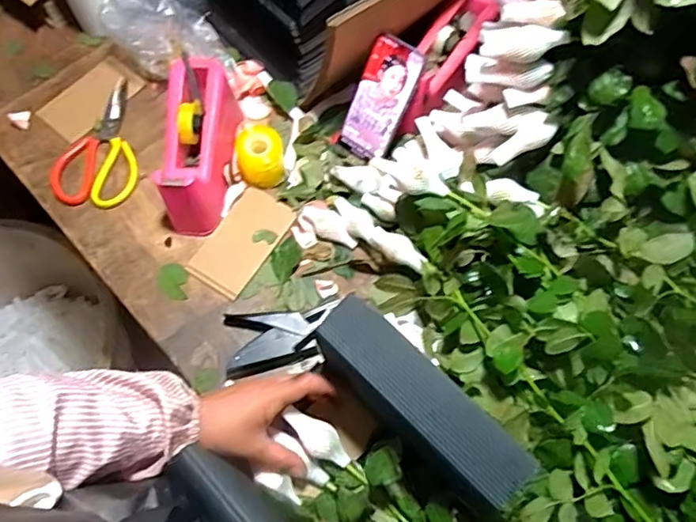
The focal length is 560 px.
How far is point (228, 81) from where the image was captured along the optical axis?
0.782 meters

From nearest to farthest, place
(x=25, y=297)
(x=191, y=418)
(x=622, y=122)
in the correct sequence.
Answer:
(x=191, y=418) → (x=622, y=122) → (x=25, y=297)

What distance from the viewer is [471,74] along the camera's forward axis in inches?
24.44

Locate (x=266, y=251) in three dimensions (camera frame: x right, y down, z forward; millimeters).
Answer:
(-106, -12, 722)

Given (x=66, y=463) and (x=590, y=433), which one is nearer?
(x=66, y=463)

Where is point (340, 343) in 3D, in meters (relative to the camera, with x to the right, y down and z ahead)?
(-0.007, 0.073, 0.497)

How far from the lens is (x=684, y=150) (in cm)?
58.0

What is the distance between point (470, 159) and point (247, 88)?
1.109ft

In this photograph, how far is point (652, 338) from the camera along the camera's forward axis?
57.3 centimetres

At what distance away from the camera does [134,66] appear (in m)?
0.808

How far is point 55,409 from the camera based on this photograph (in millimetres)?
449

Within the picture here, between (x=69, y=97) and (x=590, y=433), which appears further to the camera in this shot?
(x=69, y=97)

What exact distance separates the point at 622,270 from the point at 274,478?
1.432 ft

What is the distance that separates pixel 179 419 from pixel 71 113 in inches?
20.25

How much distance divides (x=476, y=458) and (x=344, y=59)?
1.630ft

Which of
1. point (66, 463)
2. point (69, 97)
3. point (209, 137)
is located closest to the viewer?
point (66, 463)

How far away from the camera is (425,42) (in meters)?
0.765

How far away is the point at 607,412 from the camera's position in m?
0.544

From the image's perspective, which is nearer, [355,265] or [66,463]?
[66,463]

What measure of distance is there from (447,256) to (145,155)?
0.449 m

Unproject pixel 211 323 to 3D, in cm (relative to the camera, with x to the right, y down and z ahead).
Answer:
(-16.8, 7.7, 68.6)

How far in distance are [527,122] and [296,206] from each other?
0.303 meters

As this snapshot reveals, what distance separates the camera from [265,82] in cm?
80.0
